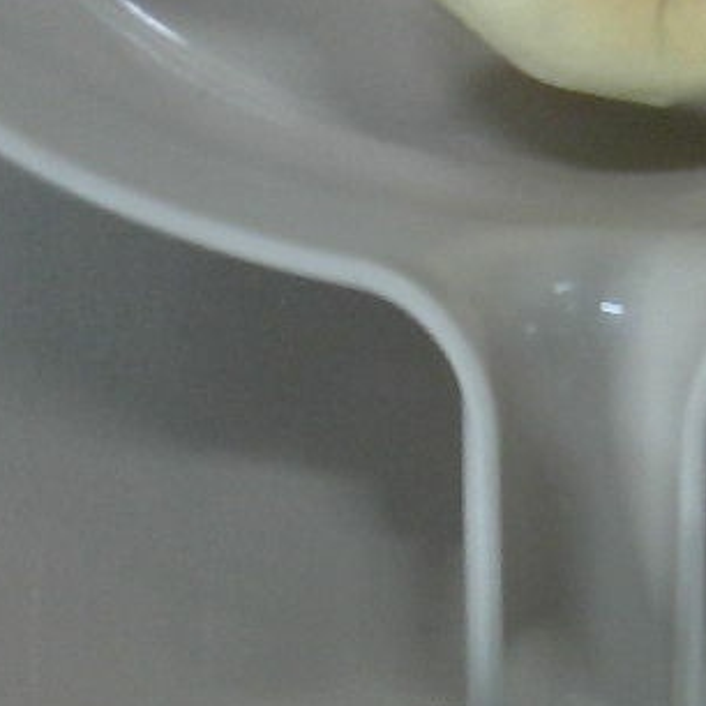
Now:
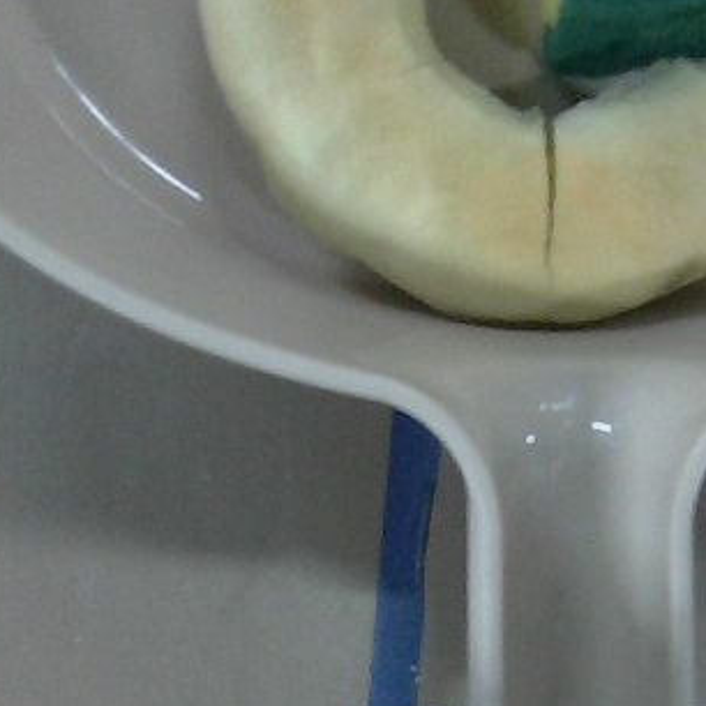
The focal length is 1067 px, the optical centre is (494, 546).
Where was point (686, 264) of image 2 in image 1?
out of view
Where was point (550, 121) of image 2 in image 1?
out of view
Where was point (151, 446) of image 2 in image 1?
out of view
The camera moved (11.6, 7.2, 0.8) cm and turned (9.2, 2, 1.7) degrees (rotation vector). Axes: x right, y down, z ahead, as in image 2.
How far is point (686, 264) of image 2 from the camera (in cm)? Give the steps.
Same point in image 1: out of view, so can't triangulate
Estimated depth ≈ 16.8 cm
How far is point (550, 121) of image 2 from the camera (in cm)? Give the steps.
Same point in image 1: out of view, so can't triangulate
Estimated depth ≈ 16.1 cm
